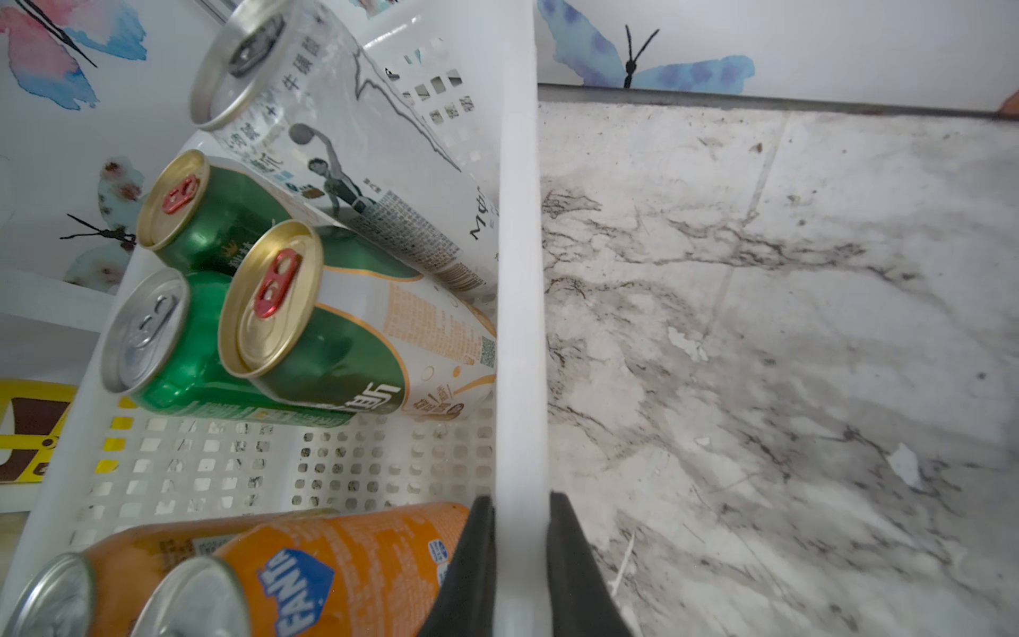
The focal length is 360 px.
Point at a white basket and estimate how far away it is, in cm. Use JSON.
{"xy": [139, 467], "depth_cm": 18.6}
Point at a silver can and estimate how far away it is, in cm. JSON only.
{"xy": [295, 100], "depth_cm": 10.7}
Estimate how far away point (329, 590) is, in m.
0.099
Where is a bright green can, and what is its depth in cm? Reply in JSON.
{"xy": [161, 356], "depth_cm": 14.3}
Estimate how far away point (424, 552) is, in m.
0.126
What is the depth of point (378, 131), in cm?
12.6
